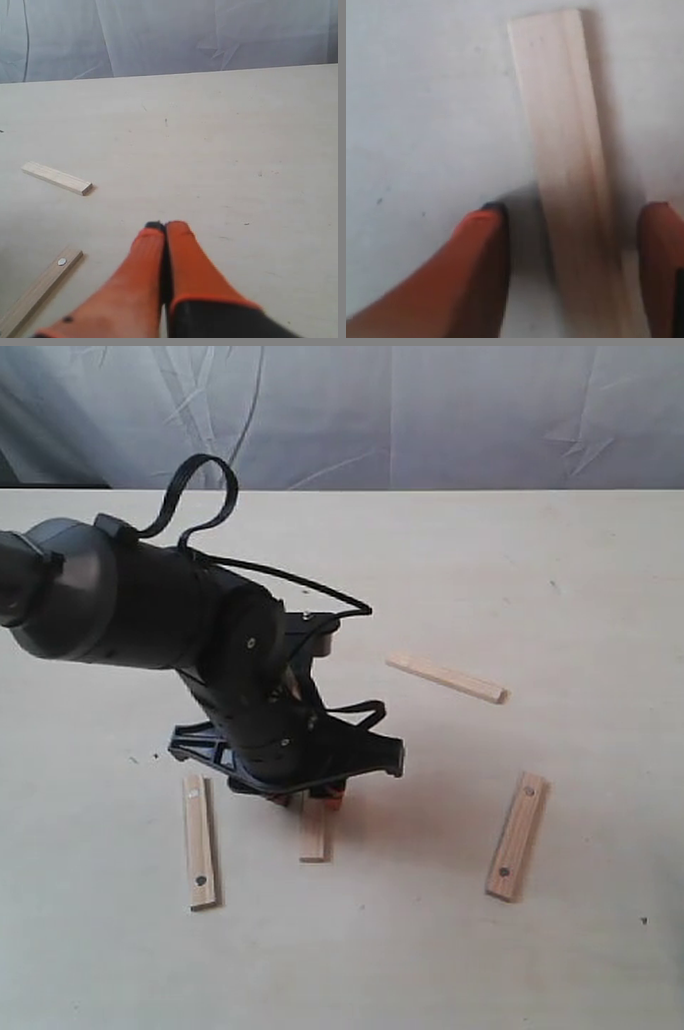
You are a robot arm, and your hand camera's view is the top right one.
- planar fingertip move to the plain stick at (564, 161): 3 mm to the left / 19 mm up
